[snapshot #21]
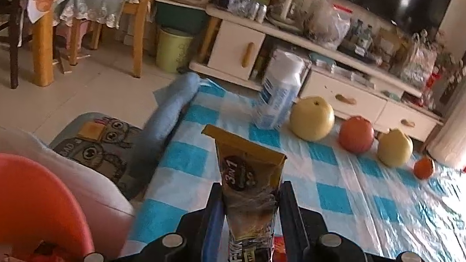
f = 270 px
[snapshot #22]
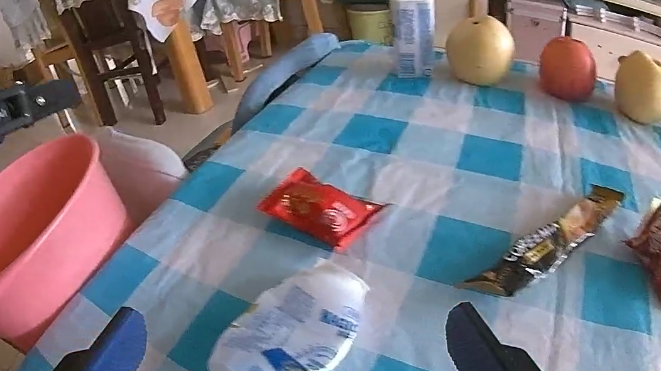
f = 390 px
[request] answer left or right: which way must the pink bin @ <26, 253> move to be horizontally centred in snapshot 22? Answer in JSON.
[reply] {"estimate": "right"}
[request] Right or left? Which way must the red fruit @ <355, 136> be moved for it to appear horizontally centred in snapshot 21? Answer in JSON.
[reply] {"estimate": "left"}
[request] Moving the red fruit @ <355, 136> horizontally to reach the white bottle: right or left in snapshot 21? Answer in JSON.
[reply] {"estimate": "left"}
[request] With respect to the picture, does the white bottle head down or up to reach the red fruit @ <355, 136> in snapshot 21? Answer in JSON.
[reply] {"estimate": "down"}
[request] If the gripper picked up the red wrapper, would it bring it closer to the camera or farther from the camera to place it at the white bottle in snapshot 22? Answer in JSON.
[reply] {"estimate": "farther"}
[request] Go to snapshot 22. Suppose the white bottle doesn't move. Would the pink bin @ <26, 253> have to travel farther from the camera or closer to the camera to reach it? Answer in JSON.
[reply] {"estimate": "farther"}
